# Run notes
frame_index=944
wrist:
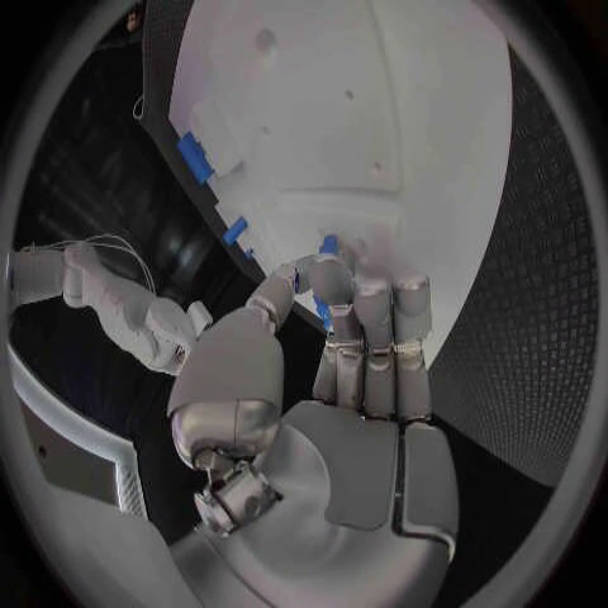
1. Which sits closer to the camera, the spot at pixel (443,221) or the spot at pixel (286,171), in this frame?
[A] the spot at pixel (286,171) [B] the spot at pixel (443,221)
[B]
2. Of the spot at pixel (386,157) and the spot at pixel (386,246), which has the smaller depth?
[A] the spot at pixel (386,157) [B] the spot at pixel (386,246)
[A]
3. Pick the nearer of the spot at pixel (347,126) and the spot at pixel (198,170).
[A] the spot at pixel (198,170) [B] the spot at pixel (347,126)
[B]
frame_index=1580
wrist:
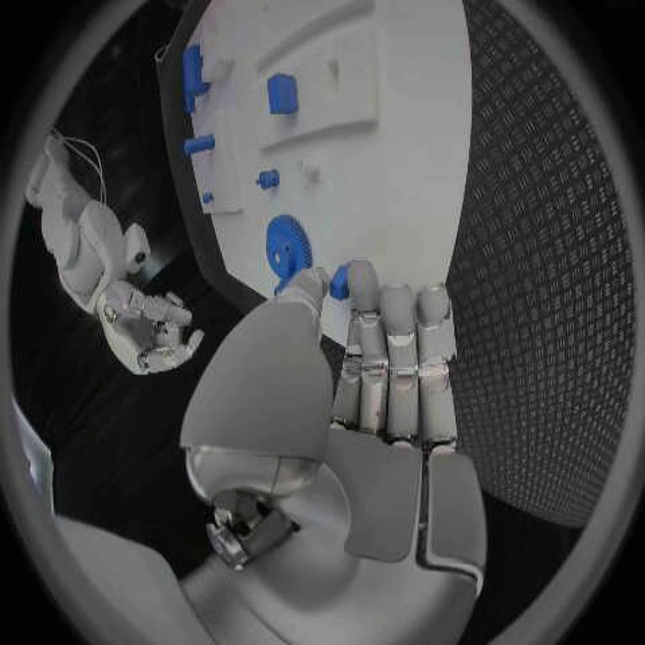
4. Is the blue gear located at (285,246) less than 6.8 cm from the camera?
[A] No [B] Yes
[A]
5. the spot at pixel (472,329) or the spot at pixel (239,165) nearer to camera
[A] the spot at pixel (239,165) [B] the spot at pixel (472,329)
[B]
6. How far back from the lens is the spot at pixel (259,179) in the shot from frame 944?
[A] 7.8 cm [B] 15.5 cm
[B]
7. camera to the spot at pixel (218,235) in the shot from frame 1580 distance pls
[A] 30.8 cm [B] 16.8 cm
[A]
